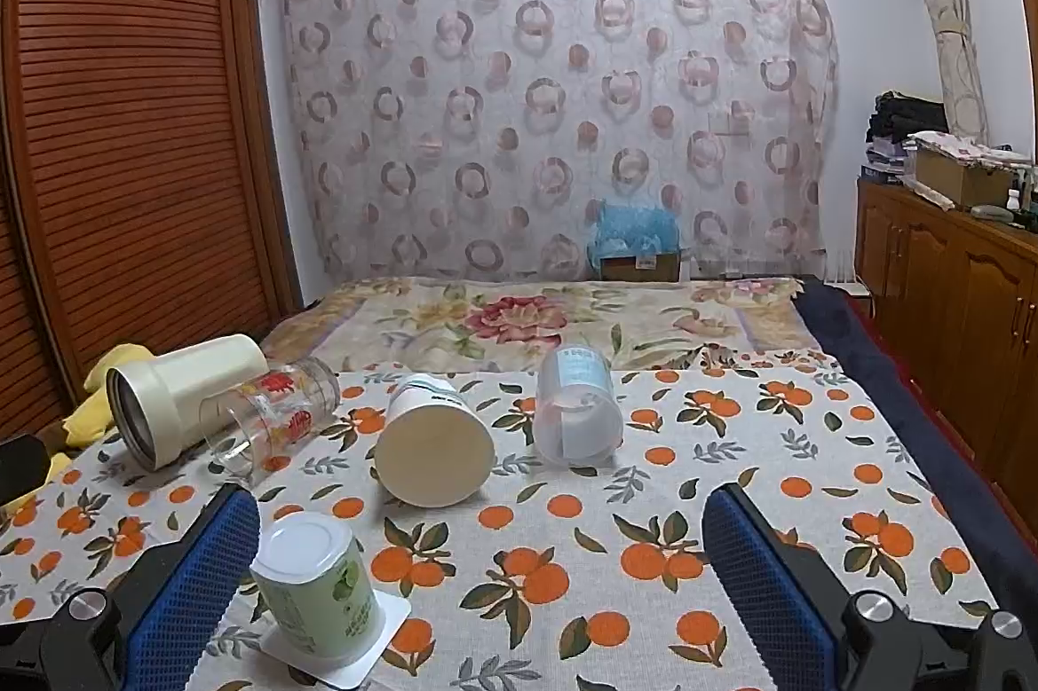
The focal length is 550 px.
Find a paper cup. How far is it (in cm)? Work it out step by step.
Pixel: (436, 454)
Opposite edges: (385, 426), (492, 466)
Span in the image = √((492 - 385)² + (466 - 426)²) = 114 px
Real span ≈ 7.0 cm
Depth = focal length × real span / span in the image = 550 × 7.0 / 114 = 33.8 cm
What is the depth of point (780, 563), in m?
0.077
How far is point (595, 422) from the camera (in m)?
0.344
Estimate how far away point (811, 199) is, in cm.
187.6
